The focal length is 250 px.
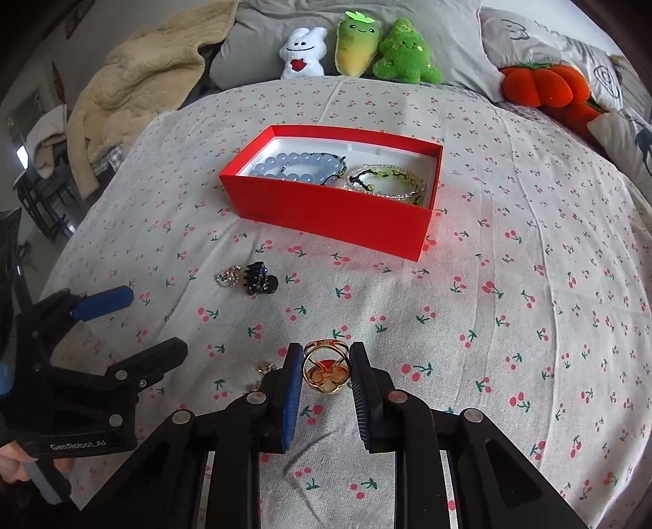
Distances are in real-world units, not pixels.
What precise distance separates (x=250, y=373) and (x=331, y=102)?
40.5 centimetres

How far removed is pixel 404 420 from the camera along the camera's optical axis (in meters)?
0.066

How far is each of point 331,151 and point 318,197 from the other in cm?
7.9

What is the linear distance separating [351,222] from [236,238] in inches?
4.16

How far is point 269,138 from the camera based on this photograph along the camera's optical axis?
230 millimetres

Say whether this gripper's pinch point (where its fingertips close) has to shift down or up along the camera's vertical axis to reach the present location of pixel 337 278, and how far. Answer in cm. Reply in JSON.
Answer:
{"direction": "up", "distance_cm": 4.2}

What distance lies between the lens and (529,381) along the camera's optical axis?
0.120 m

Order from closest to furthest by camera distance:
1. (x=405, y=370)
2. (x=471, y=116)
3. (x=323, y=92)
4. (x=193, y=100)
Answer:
(x=405, y=370)
(x=471, y=116)
(x=323, y=92)
(x=193, y=100)

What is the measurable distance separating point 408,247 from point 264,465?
6.88 inches

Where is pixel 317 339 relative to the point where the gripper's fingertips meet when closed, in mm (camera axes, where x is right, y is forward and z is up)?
(-7, 30, 3)

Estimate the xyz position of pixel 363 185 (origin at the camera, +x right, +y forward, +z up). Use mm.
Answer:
(28, 183, 79)

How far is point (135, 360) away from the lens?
0.098 metres

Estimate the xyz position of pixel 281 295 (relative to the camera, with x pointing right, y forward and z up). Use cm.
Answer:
(-3.3, 18.0, -0.7)

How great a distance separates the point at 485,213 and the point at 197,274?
274 mm

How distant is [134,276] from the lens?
204 mm

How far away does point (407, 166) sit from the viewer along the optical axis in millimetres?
191

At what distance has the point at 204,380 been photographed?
5.84 inches

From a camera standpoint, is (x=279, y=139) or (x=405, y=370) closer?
(x=405, y=370)

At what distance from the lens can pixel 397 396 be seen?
7.8 cm

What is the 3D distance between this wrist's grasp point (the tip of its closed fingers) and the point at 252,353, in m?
0.059

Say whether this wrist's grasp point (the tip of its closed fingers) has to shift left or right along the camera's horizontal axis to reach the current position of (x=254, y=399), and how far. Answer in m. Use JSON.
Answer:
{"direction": "left", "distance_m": 0.026}

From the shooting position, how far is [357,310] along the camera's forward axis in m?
0.167

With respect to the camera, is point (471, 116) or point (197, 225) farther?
point (471, 116)

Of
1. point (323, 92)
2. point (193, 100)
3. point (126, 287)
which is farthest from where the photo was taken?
point (193, 100)

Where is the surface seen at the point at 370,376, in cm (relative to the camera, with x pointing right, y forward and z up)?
(1.7, 9.1, -3.5)

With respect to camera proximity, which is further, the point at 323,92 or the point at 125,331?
the point at 323,92

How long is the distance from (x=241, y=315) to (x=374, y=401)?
0.418 ft
